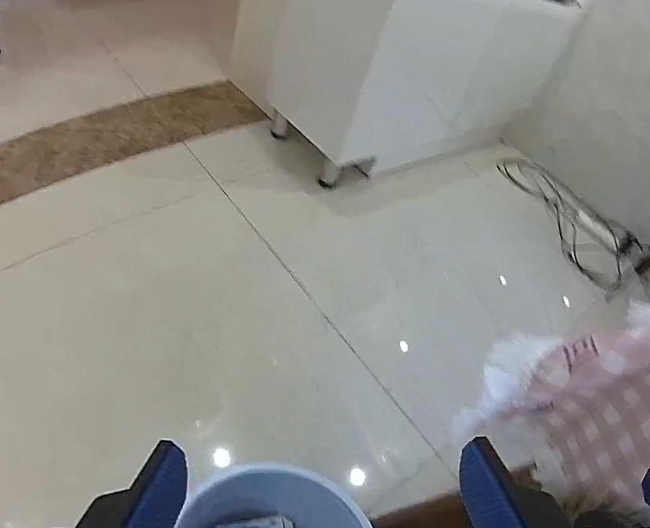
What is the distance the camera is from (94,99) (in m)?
1.287

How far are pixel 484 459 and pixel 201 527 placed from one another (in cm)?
56.8

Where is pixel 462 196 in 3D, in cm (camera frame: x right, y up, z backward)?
(40.3, 20.6, -138.3)

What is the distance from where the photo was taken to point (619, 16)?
118.2cm

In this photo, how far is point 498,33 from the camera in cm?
111.4

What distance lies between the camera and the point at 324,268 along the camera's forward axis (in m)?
1.059

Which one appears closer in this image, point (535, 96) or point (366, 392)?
point (366, 392)

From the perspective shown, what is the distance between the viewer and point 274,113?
131.6cm

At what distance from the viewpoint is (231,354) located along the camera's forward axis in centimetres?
86.2

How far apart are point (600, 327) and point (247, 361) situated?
97.5 cm

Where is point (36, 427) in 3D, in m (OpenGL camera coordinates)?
(-0.486, -0.259, -0.672)

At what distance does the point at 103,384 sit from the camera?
0.758 metres

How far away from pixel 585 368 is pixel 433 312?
0.834 meters

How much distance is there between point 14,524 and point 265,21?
1285mm

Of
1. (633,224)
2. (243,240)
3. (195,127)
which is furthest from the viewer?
(633,224)

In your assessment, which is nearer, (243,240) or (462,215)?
(243,240)

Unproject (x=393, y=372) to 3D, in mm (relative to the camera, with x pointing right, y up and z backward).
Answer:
(135, -211, -929)

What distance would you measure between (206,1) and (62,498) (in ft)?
6.819

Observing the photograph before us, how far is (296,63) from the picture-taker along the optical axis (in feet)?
3.741

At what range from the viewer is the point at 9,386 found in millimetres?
699

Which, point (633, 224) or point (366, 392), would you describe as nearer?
point (366, 392)

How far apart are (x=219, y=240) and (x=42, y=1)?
180.5cm

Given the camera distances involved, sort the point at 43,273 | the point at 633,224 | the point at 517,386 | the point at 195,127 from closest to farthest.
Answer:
the point at 517,386 < the point at 43,273 < the point at 195,127 < the point at 633,224
